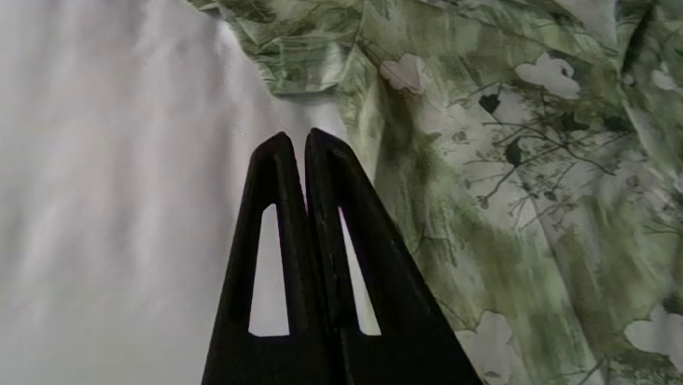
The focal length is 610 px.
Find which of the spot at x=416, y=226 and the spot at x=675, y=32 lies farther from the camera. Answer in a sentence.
The spot at x=675, y=32 is more distant.
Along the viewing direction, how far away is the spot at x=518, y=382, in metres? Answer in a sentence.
The spot at x=518, y=382 sits about 0.366 m away.
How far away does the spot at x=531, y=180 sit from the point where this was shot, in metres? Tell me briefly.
Approximately 0.445 m.
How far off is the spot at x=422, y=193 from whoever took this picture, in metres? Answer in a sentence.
I'd estimate 0.422 m.
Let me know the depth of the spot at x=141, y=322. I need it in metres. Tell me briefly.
0.320 m, roughly.
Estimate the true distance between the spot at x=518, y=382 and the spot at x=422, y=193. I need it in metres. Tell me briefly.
0.129 m or so.
